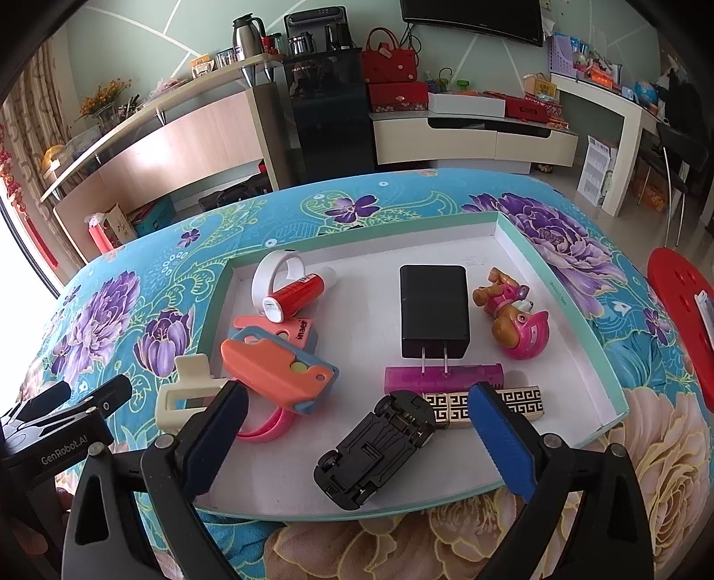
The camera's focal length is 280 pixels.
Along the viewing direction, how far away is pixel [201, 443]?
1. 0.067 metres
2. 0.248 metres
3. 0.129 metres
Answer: 1
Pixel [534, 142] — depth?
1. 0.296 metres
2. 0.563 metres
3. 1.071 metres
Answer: 3
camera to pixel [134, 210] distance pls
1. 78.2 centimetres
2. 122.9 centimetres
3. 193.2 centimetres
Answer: 2
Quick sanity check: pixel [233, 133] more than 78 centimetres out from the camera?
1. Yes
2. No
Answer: 1
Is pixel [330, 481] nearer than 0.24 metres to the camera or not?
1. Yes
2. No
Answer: 1
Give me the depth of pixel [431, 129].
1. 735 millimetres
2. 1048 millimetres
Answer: 2
